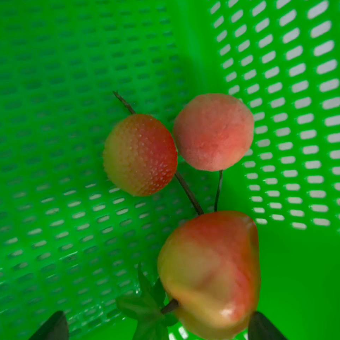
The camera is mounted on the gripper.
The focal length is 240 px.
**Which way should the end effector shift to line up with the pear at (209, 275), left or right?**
Aligning the TCP with the pear at (209, 275) requires a shift to the right.

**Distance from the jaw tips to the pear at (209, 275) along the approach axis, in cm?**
The forward distance from the fingertips along the gripper's pointing direction to the pear at (209, 275) is 1.7 centimeters.

